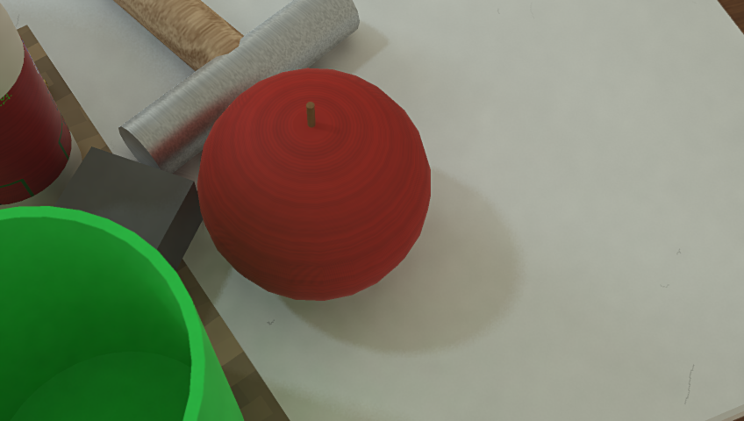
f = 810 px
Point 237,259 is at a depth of 26.7 cm.
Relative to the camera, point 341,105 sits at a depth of 26.0 cm.
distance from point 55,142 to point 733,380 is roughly 26.6 cm
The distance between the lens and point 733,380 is 29.7 cm.
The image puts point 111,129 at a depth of 34.2 cm.
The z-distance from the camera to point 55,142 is 30.3 cm.
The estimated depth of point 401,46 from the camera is 36.7 cm.
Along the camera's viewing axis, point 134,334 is 27.5 cm out.
